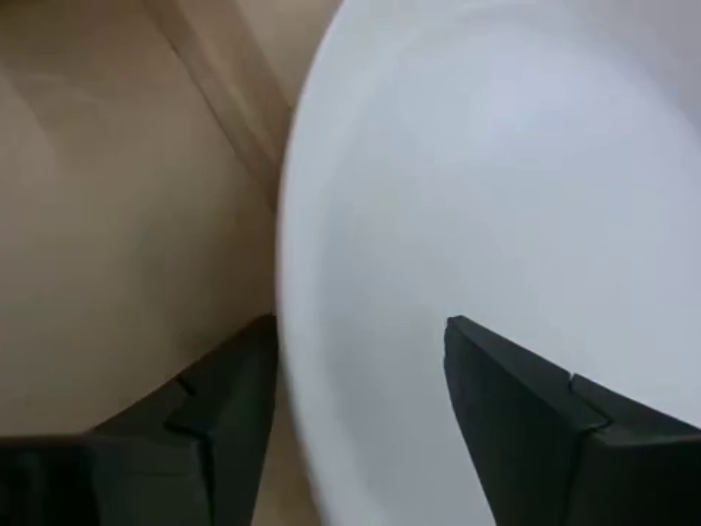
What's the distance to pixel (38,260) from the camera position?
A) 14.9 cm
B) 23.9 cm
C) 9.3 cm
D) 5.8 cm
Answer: C
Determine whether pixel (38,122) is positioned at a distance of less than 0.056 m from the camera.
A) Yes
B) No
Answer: B
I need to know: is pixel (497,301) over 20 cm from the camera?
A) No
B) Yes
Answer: A
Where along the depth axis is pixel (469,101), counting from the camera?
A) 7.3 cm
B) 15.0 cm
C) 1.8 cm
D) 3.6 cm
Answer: B
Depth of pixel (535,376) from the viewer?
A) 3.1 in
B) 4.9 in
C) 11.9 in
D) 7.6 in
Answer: A
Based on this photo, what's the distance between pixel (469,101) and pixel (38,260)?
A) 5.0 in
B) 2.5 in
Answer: A
